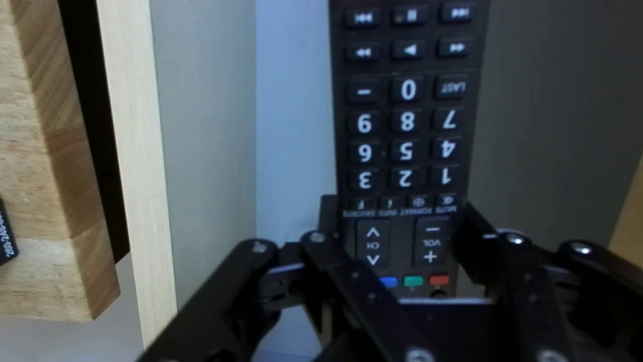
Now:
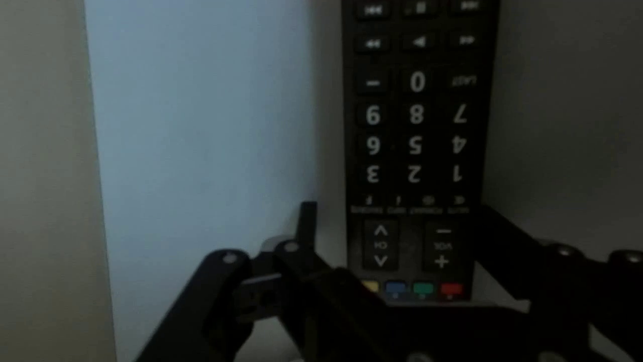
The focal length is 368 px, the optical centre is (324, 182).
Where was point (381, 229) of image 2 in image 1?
moved
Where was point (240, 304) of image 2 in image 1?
on the gripper
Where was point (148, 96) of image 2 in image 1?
[279, 118]
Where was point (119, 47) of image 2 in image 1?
[269, 99]
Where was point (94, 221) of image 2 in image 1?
[254, 173]
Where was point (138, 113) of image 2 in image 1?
[274, 125]
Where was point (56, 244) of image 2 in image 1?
[247, 180]
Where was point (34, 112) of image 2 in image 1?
[246, 128]
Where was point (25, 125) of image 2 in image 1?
[245, 133]
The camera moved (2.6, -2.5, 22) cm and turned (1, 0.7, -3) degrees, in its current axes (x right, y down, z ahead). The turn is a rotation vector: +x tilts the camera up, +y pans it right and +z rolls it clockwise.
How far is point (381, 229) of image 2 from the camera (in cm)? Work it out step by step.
Same point in image 1: it moved, so can't triangulate
Estimated depth ~ 13.4 cm
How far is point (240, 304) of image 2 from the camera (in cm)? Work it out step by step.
Same point in image 1: it moves with the camera, so can't triangulate
Estimated depth ~ 11.0 cm
